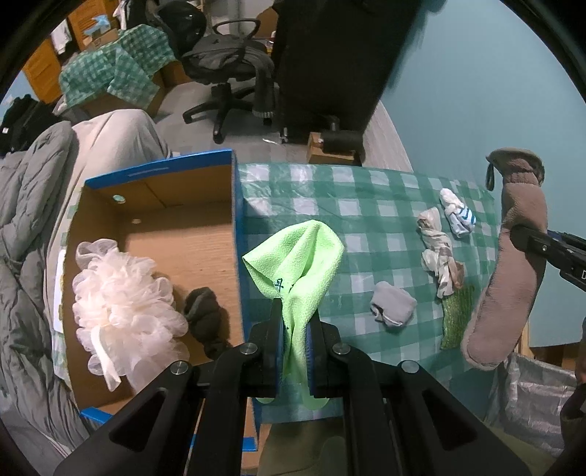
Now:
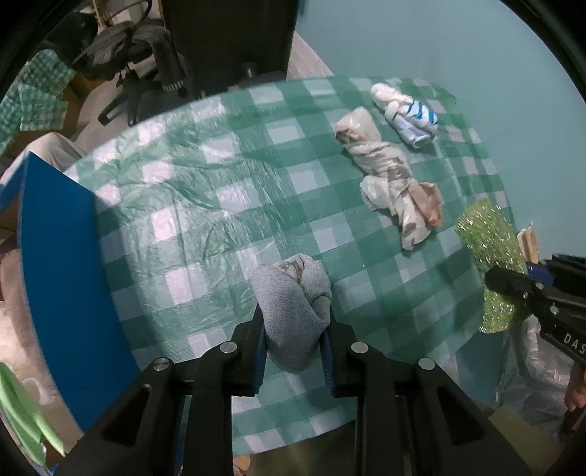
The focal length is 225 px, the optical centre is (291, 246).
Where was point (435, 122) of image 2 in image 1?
[474, 223]
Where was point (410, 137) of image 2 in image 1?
[456, 230]
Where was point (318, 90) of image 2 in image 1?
[409, 183]
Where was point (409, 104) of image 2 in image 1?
[461, 208]
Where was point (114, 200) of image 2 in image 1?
[266, 212]
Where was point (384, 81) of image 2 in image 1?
[449, 185]
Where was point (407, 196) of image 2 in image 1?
[447, 266]
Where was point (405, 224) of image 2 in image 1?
[441, 282]
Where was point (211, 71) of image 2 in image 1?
[302, 113]
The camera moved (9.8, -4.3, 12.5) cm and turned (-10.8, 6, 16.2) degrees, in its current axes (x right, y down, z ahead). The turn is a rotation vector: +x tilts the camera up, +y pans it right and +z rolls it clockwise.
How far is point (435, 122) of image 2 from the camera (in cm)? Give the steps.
Match in image 1: (474, 223)
Lens distortion: too large to triangulate
Depth ≈ 18.9 cm
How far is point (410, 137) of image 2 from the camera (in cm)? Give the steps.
Match in image 1: (456, 230)
Lens distortion: too large to triangulate
Depth ≈ 21.3 cm
